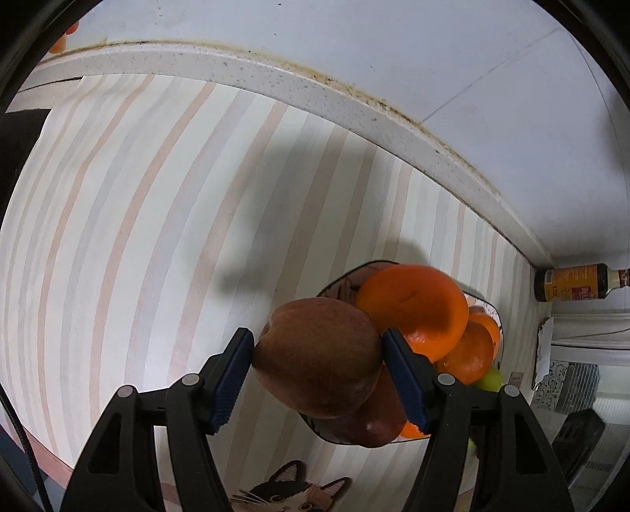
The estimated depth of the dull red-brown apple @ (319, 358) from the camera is 94 mm.
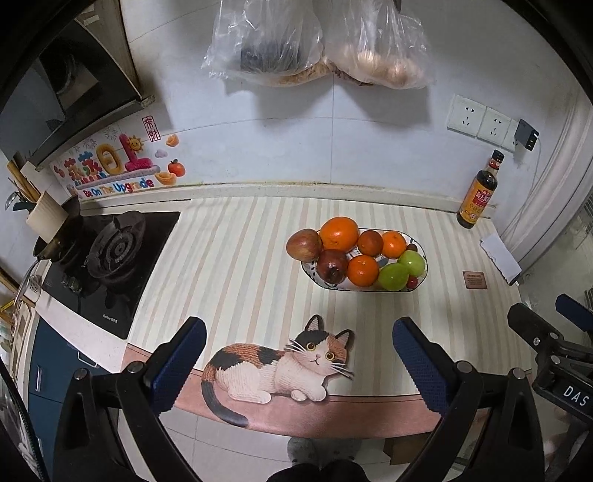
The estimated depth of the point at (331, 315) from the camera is 420 mm.
